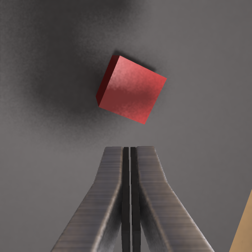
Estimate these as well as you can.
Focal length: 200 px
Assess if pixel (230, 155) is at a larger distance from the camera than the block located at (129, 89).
Yes

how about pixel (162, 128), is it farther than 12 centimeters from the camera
Yes

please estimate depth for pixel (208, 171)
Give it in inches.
12.3 inches

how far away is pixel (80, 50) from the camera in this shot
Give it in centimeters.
21.8 centimeters

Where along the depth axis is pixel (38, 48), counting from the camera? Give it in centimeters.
21.0 centimeters

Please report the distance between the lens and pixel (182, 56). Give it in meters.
0.243 meters

